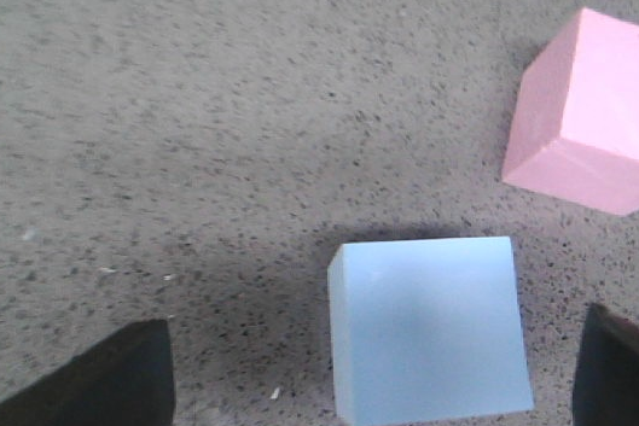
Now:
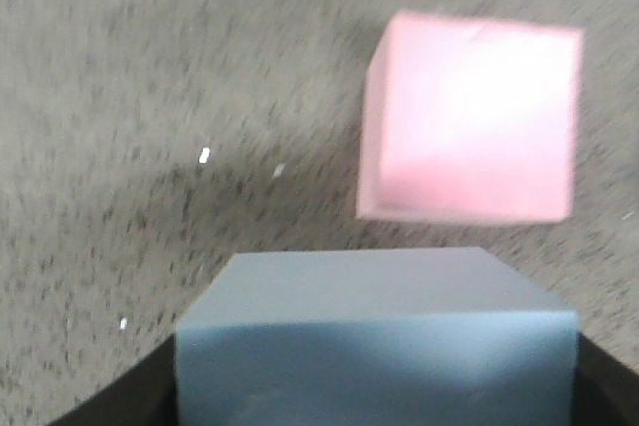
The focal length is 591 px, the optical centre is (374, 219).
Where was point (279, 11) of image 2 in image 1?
[460, 21]
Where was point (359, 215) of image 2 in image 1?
[504, 183]
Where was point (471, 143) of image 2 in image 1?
[636, 107]
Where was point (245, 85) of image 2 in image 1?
[426, 68]
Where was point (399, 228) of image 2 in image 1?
[534, 203]
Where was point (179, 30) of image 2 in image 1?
[382, 19]
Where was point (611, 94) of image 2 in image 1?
out of view
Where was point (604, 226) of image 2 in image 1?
out of view
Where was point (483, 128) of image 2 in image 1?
out of view
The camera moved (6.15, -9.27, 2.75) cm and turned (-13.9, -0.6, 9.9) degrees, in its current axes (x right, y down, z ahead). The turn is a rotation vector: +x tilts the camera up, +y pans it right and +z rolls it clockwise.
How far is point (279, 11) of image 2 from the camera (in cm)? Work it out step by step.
Same point in image 1: (460, 21)
Lens distortion: small
Corrected for the turn = (460, 21) rotated by (13.9, 0.6, -9.9) degrees = (424, -171)
Shift in y = -171 − 11 = -182 px
Pixels from centre = -171 − 219 = -390 px
Depth = (focal length × move down − pixels from centre × move ahead) / shift = (591 × (-9.27) − (-390) × 2.75) / (-182) = (-5478.57 − (-1072.5)) / (-182) = -4406.07 / (-182) = 24.2 cm
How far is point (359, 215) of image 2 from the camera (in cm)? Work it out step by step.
Same point in image 1: (504, 183)
Lens distortion: small
Corrected for the turn = (504, 183) rotated by (13.9, 0.6, -9.9) degrees = (496, 10)
Shift in y = 10 − 215 = -205 px
Pixels from centre = 10 − 219 = -209 px
Depth = (focal length × move down − pixels from centre × move ahead) / shift = (591 × (-9.27) − (-209) × 2.75) / (-205) = (-5478.57 − (-574.75)) / (-205) = -4903.82 / (-205) = 23.9 cm
